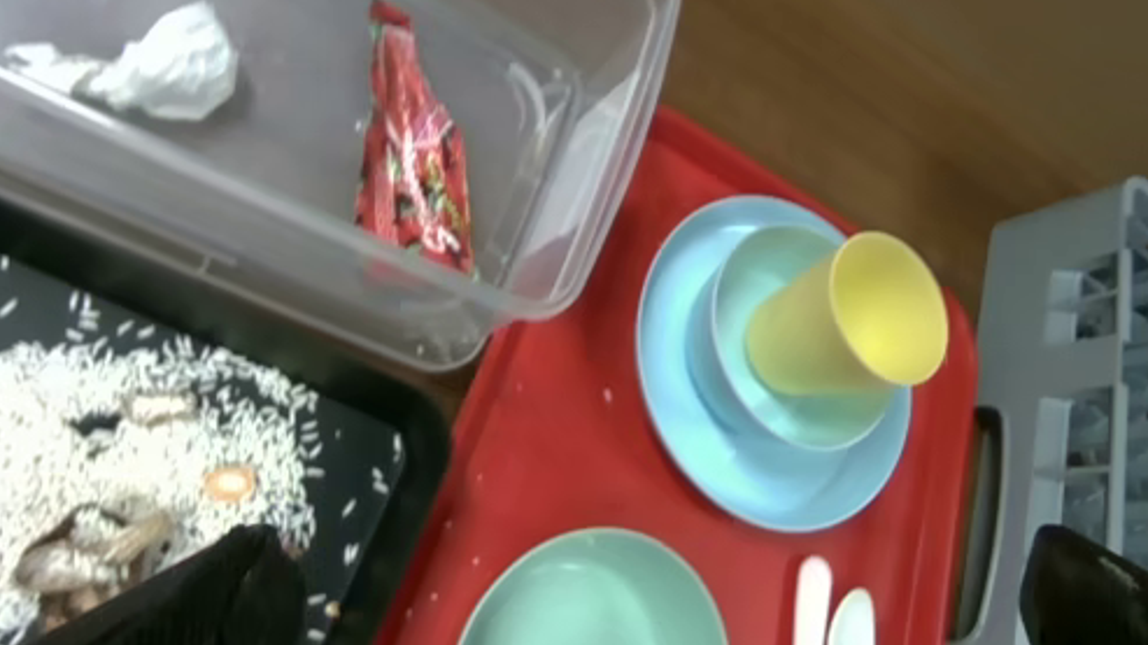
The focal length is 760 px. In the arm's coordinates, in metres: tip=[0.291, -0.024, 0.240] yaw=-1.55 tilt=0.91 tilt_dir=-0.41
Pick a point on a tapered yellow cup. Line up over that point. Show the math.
Tapered yellow cup: pixel (844, 334)
Where the gripper would land: (361, 560)
Error right in the image ≈ 0.179 m
Error up in the image ≈ 0.098 m
Image right, in the arm's axes = (cos(yaw), sin(yaw)) = (cos(-1.55), sin(-1.55)) = (0.021, -1.000)
Image up, in the arm's axes = (-sin(yaw), cos(yaw)) = (1.000, 0.021)
Move = error right × image right + error up × image up = 0.179 × (0.021, -1.000) + 0.098 × (1.000, 0.021) = (0.102, -0.177) m
Target = tip + move = (0.291, -0.024) + (0.102, -0.177) = (0.393, -0.201) m
Length of the move = √(0.102² + (-0.177)²) = 0.204 m
Lined up before the move (within 0.02 m)? 0.204 ≥ 0.02, so no
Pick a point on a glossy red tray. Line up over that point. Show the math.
Glossy red tray: pixel (560, 469)
Where the gripper would land: (361, 560)
Error right in the image ≈ 0.085 m
Error up in the image ≈ 0.042 m
Image right, in the arm's axes = (cos(yaw), sin(yaw)) = (cos(-1.55), sin(-1.55)) = (0.021, -1.000)
Image up, in the arm's axes = (-sin(yaw), cos(yaw)) = (1.000, 0.021)
Move = error right × image right + error up × image up = 0.085 × (0.021, -1.000) + 0.042 × (1.000, 0.021) = (0.044, -0.084) m
Target = tip + move = (0.291, -0.024) + (0.044, -0.084) = (0.335, -0.108) m
Length of the move = √(0.044² + (-0.084)²) = 0.095 m
Lined up before the move (within 0.02 m)? 0.095 ≥ 0.02, so no
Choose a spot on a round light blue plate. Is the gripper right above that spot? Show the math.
Round light blue plate: pixel (792, 490)
Where the gripper would land: (361, 560)
Error right in the image ≈ 0.220 m
Error up in the image ≈ 0.039 m
Image right, in the arm's axes = (cos(yaw), sin(yaw)) = (cos(-1.55), sin(-1.55)) = (0.021, -1.000)
Image up, in the arm's axes = (-sin(yaw), cos(yaw)) = (1.000, 0.021)
Move = error right × image right + error up × image up = 0.220 × (0.021, -1.000) + 0.039 × (1.000, 0.021) = (0.044, -0.219) m
Target = tip + move = (0.291, -0.024) + (0.044, -0.219) = (0.335, -0.243) m
Length of the move = √(0.044² + (-0.219)²) = 0.223 m
Lined up (within 0.02 m)? 0.223 ≥ 0.02, so no
